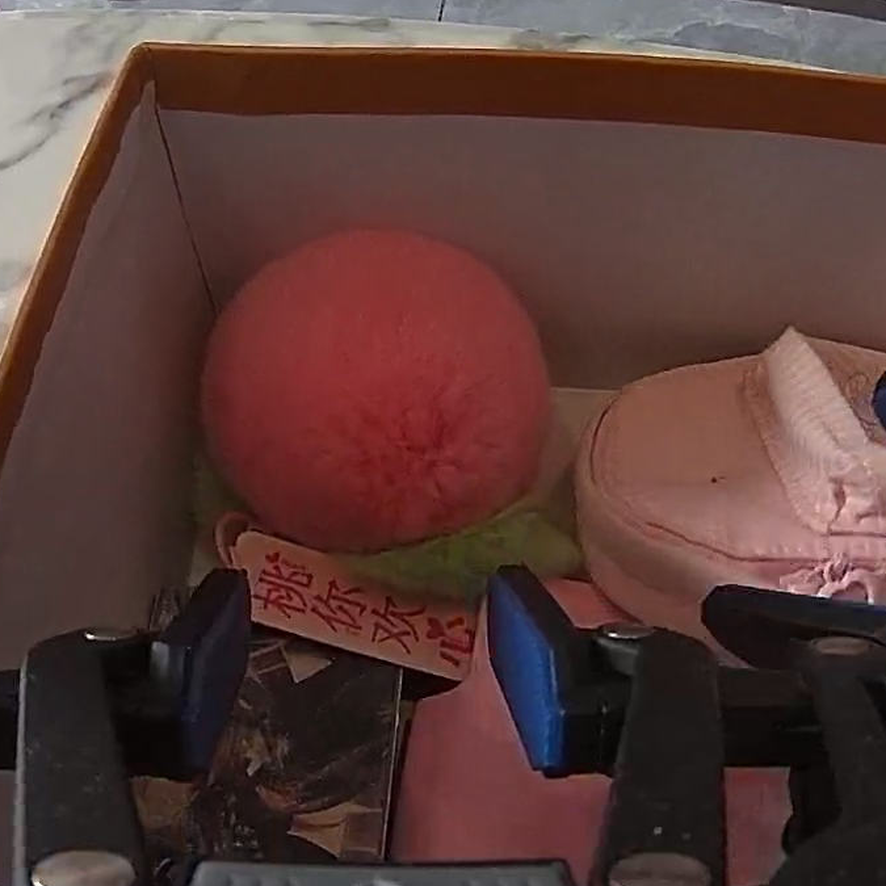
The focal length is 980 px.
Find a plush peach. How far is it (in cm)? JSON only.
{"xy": [372, 402], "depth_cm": 19.6}
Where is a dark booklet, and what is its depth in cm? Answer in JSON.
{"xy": [293, 756], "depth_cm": 19.1}
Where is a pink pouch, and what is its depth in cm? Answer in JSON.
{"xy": [765, 507], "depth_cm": 18.3}
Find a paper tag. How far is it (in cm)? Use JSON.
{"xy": [358, 612], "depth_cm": 20.5}
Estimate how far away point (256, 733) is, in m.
0.194
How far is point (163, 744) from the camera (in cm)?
10.1
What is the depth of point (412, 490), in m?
0.196
